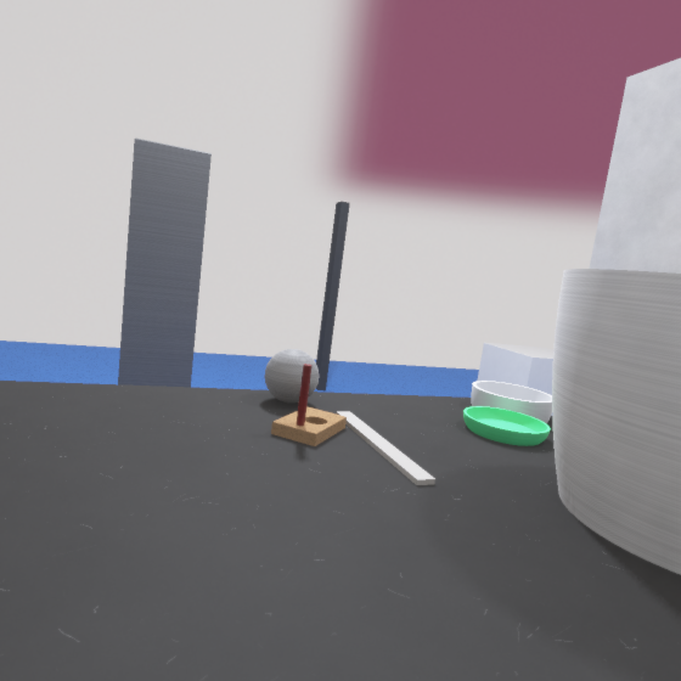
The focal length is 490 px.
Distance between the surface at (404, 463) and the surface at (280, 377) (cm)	19.5 cm
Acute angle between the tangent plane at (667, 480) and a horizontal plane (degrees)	79°
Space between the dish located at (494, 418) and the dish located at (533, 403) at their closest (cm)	0.5 cm
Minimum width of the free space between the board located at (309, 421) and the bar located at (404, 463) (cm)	0.6 cm
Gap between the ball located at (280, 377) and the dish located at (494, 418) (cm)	18.2 cm
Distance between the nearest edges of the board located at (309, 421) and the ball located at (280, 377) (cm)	3.0 cm
